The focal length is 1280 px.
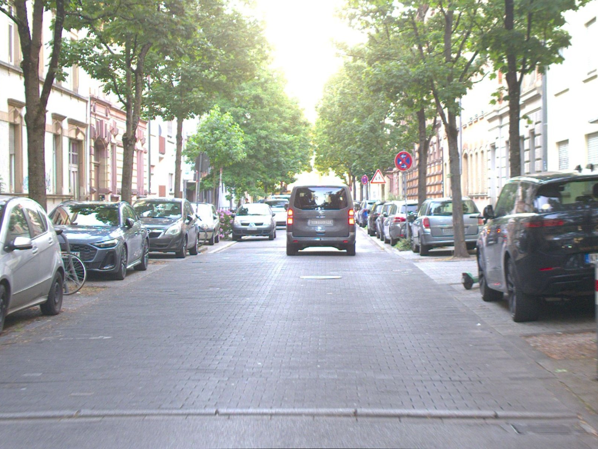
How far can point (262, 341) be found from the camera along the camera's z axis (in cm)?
1415

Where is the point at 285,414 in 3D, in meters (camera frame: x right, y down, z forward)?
(-0.10, 1.42, 9.65)

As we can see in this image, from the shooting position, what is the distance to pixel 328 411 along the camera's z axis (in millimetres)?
9676

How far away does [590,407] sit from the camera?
32.1 ft

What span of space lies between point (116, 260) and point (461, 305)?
7435 mm

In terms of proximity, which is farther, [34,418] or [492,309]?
[492,309]

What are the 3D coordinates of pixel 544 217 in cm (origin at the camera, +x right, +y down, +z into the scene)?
(282, -8, 1468)

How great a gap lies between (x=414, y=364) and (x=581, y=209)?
3.41 meters

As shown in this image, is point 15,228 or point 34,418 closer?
point 34,418

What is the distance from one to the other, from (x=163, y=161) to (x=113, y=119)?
1424 centimetres

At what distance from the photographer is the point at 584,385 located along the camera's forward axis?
10813 mm

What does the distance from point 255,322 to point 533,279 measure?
11.6 feet

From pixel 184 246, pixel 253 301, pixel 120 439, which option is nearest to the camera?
pixel 120 439

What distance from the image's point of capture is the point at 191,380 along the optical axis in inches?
441

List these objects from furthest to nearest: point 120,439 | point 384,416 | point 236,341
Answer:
point 236,341, point 384,416, point 120,439

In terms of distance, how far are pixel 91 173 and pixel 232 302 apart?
26.4m

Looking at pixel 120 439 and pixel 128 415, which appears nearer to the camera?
pixel 120 439

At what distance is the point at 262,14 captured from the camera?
38.7 m

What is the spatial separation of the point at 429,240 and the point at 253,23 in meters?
8.95

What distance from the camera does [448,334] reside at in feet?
48.9

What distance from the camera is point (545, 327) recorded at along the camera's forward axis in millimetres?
15102

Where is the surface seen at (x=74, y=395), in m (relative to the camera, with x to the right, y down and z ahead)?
(-1.84, 1.39, 10.55)

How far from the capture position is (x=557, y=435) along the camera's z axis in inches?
350
